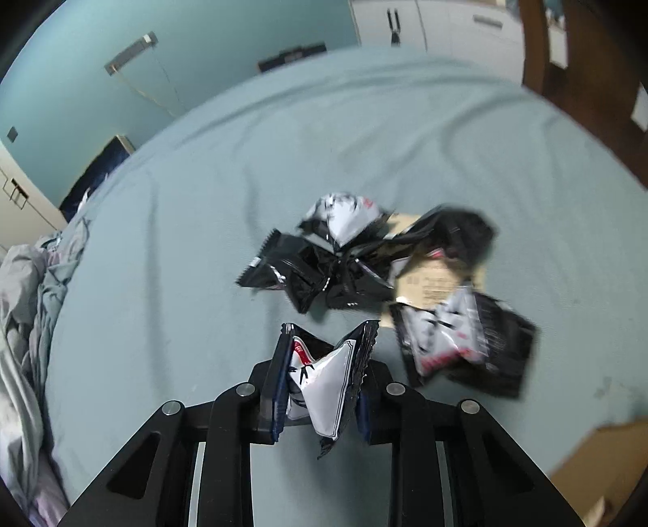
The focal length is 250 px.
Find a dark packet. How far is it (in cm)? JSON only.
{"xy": [291, 264], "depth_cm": 16.2}
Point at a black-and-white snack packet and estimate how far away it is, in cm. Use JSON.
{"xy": [343, 218], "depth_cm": 16.9}
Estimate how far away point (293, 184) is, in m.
0.236
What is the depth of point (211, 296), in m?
0.194
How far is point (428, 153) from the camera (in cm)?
21.8
